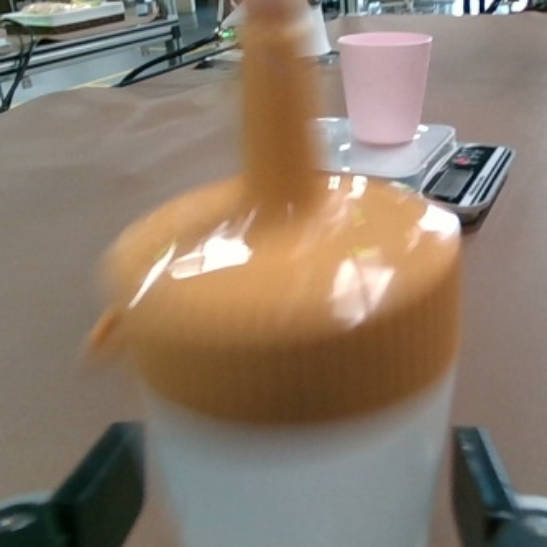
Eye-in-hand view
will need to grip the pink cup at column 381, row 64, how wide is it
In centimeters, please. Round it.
Probably around 7 centimeters.
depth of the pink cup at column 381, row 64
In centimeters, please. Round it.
The depth is 49 centimeters.
